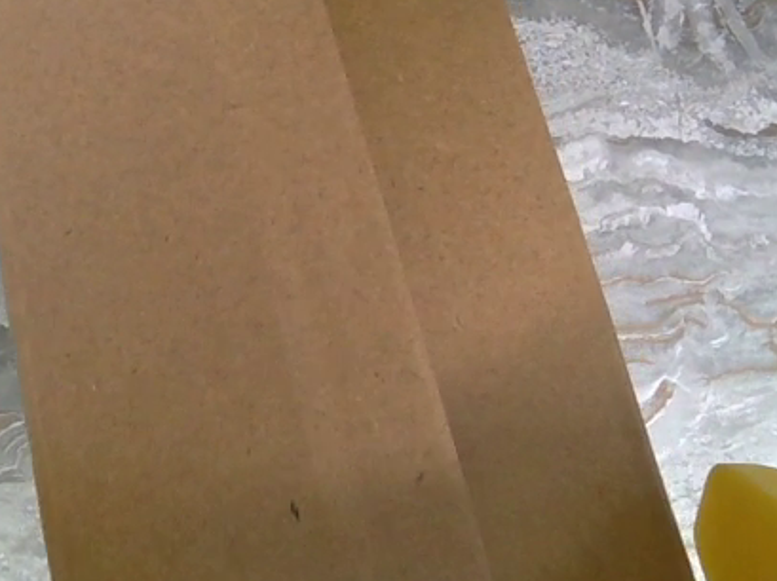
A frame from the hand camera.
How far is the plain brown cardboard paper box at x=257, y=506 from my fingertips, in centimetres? The fingertips are 1.1 cm from the plain brown cardboard paper box at x=257, y=506.
